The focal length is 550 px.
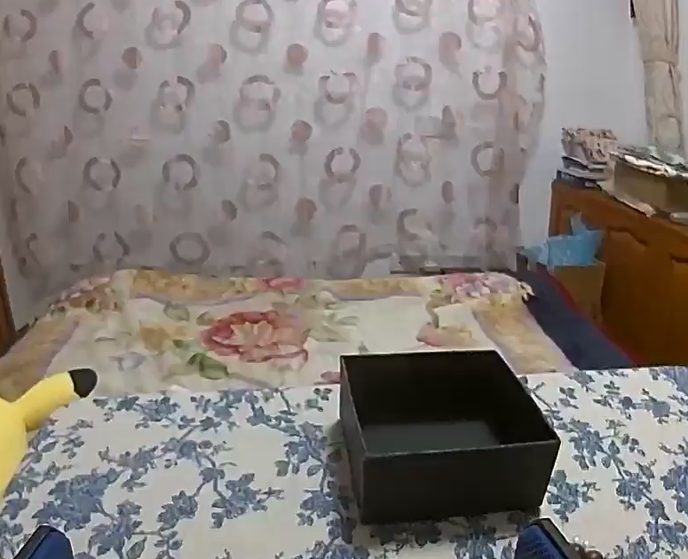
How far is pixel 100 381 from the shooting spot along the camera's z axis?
38.06 inches

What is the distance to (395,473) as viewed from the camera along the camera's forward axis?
0.30 m

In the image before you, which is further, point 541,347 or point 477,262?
point 477,262

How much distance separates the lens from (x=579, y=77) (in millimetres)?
2222

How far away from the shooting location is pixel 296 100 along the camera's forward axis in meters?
2.10

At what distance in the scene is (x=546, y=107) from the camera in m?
2.26

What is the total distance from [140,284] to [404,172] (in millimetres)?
1228

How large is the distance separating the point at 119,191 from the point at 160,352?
3.871ft

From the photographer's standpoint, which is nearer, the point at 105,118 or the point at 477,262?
the point at 105,118

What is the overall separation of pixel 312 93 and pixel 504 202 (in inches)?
36.65

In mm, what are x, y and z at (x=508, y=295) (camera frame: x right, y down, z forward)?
(458, 36, 1481)

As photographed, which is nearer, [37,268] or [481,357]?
[481,357]

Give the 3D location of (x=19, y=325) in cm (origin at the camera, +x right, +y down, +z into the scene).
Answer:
(-145.8, 16.0, 215.2)

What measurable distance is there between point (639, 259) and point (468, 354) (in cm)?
165.9

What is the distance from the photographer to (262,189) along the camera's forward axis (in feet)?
7.14

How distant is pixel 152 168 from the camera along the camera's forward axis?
6.797 feet

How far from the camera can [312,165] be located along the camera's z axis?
2183 millimetres
